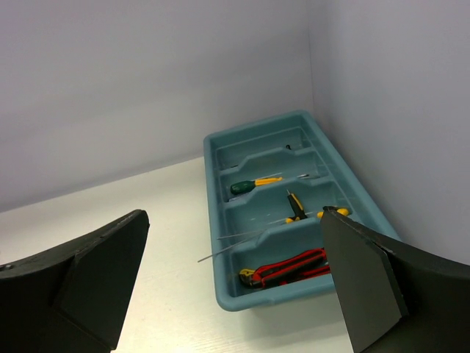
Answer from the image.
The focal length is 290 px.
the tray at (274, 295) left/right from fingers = 6 centimeters to the right
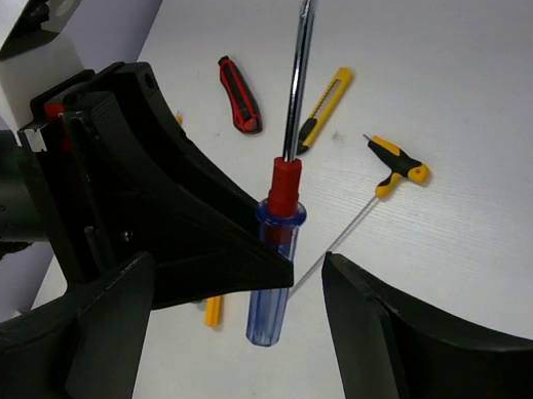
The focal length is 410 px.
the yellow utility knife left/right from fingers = 11 centimeters to the right
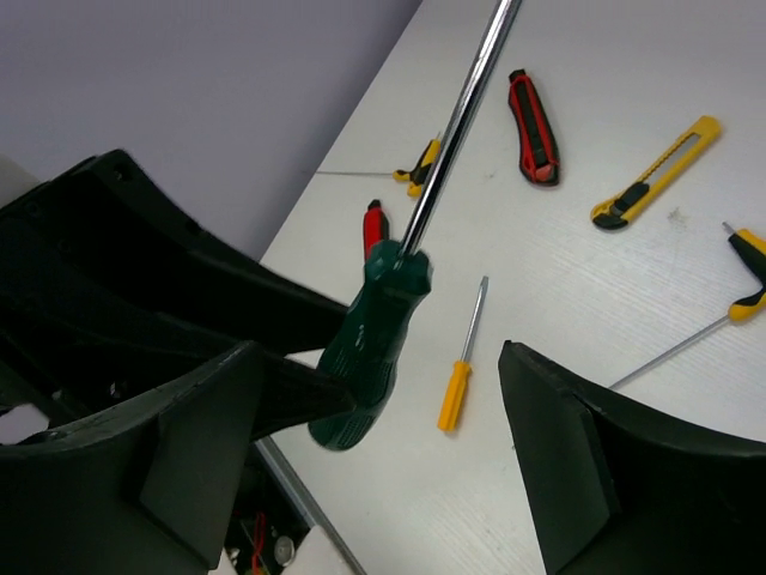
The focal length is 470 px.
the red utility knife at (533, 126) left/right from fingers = 16 centimeters to the right
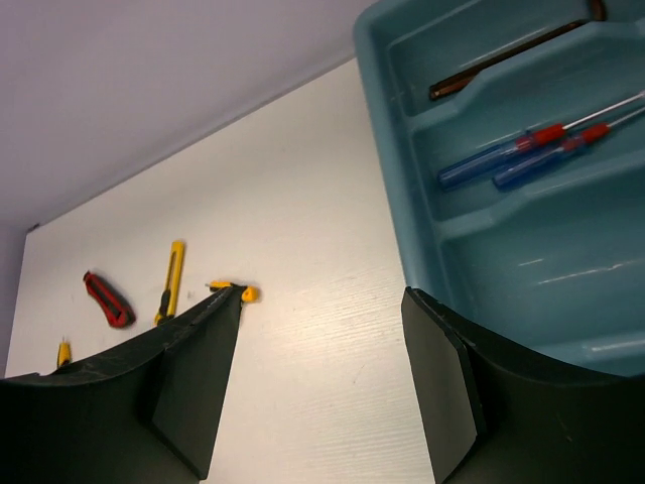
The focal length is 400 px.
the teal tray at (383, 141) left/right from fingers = 6 centimeters to the right
